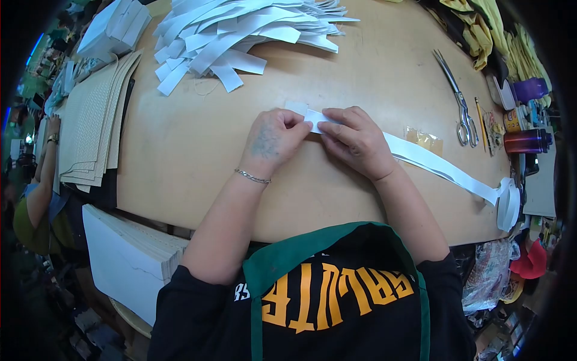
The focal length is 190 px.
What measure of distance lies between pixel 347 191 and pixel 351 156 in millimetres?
67

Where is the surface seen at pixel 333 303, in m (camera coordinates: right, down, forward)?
(0.054, 0.137, 0.176)

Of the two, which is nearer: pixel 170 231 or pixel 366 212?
pixel 366 212

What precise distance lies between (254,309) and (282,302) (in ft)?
0.094

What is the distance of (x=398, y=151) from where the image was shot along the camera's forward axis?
0.885ft

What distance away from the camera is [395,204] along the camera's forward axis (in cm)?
22.7

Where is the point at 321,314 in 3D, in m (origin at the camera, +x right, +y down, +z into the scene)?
(0.038, 0.141, 0.163)

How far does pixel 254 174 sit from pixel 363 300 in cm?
18.5

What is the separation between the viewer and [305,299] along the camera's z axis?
6.48 inches

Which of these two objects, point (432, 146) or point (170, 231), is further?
point (170, 231)

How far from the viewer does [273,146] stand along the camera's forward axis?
7.83 inches

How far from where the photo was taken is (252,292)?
6.32 inches

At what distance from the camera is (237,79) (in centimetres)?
25.7

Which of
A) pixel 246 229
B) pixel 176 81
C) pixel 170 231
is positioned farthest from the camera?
pixel 170 231

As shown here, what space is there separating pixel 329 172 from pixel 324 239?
0.135m

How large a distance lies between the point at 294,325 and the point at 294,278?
5.3 cm

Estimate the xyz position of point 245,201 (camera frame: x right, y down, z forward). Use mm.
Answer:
(-46, 19, 204)

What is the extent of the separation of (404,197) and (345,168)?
10.2cm

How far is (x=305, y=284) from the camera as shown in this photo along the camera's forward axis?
0.581ft

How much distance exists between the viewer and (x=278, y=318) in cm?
14.3

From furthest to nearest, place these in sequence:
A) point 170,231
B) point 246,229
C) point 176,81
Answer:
1. point 170,231
2. point 176,81
3. point 246,229

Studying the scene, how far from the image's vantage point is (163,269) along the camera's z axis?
280 millimetres
